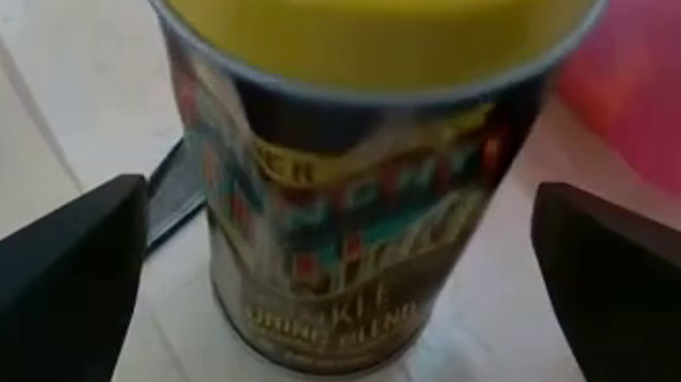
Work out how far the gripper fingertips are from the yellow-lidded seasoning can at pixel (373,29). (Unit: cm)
6.3 cm
